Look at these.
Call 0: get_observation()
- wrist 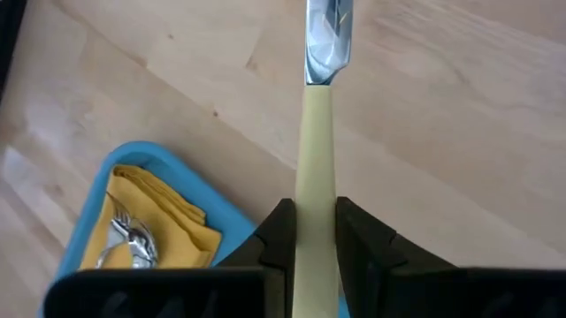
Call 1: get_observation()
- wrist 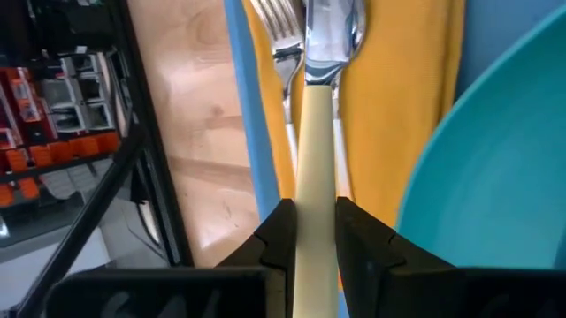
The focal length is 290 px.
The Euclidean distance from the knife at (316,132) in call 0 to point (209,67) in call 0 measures 165 millimetres.
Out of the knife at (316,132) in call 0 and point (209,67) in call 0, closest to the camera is the knife at (316,132) in call 0.
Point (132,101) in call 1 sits 362 millimetres from the camera.
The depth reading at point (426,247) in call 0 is 180 millimetres.
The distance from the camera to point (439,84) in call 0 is 172 millimetres.
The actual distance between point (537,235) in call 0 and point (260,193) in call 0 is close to 173 millimetres.
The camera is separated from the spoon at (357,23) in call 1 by 133 millimetres.
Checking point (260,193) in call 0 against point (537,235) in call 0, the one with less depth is point (537,235) in call 0.
